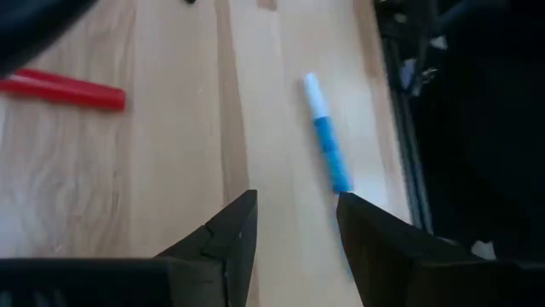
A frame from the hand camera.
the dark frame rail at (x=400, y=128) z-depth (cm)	22
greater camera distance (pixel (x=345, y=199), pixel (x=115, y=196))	pixel (x=115, y=196)
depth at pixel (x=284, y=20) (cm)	19
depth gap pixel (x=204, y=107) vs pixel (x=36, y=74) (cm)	4
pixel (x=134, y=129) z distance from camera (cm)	13
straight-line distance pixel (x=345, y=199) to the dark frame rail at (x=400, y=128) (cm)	15
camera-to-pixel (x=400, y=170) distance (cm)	21
